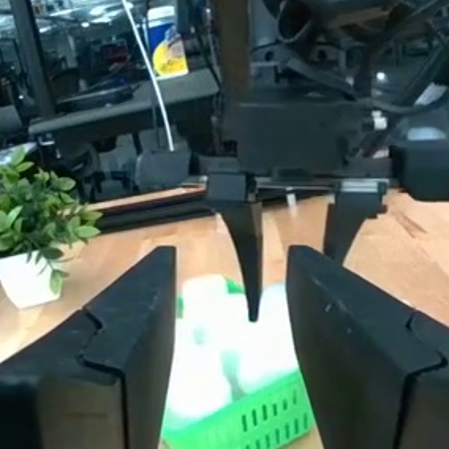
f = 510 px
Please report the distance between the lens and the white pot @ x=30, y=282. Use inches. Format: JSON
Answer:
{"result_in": 23.2}
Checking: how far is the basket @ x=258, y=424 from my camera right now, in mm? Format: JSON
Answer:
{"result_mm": 300}
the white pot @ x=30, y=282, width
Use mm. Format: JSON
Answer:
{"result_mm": 66}
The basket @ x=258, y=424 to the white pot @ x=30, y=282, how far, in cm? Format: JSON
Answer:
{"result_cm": 36.6}
